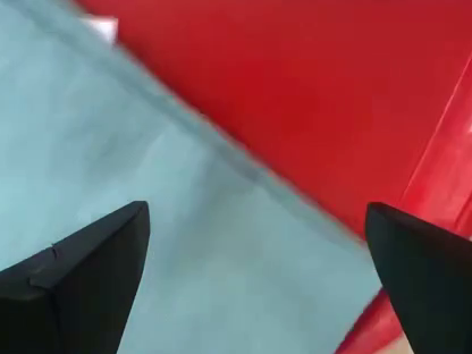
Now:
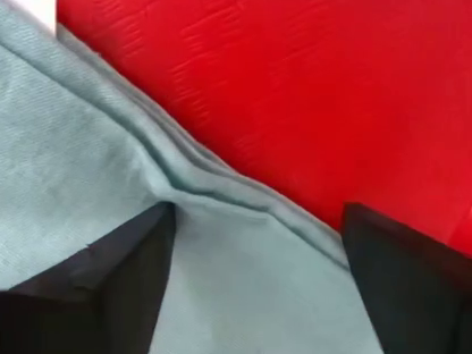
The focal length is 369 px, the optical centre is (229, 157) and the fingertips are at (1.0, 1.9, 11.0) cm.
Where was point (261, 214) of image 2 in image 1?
[249, 182]
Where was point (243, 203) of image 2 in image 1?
[237, 172]
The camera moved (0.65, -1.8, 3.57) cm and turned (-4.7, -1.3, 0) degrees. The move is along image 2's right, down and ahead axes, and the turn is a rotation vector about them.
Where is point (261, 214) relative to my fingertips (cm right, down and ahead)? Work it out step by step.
Match in image 1: (249, 182)
Lens distortion: small
Without the rotation = (249, 182) rotated by (4.7, 1.3, 0) degrees = (257, 152)
Parallax in y = 152 - 214 = -62 px
Pixels from centre = 152 - 157 = -5 px
Depth = (focal length * move down - pixels from centre * move ahead) / parallax = (369 * (-1.8) - (-5) * 3.57) / (-62) = (-664.2 - (-17.85)) / (-62) = -646.35 / (-62) = 10.4 cm
Right of the camera = (x - centre x) * depth / focal length = (261 - 229) * 10.4 / 369 = 0.9 cm
Down from the camera = (y - centre y) * depth / focal length = (214 - 157) * 10.4 / 369 = 1.6 cm
From the fingertips = (right, down, depth) - fingertips = (0.9, 1.6, 10.4) - (1.0, 1.9, 11.0) = (-0.1, -0.3, -0.6) cm
Between the fingers? yes
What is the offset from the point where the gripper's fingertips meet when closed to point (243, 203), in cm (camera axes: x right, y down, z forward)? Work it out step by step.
Match in image 1: (237, 172)
Lens distortion: small
Without the rotation = (237, 172) rotated by (4.7, 1.3, 0) degrees = (245, 142)
Parallax in y = 142 - 203 = -61 px
Pixels from centre = 142 - 157 = -15 px
Depth = (focal length * move down - pixels from centre * move ahead) / parallax = (369 * (-1.8) - (-15) * 3.57) / (-61) = (-664.2 - (-53.55)) / (-61) = -610.65 / (-61) = 10.0 cm
Right of the camera = (x - centre x) * depth / focal length = (243 - 229) * 10.0 / 369 = 0.4 cm
Down from the camera = (y - centre y) * depth / focal length = (203 - 157) * 10.0 / 369 = 1.2 cm
From the fingertips = (right, down, depth) - fingertips = (0.4, 1.2, 10.0) - (1.0, 1.9, 11.0) = (-0.6, -0.7, -1.0) cm
Between the fingers? yes
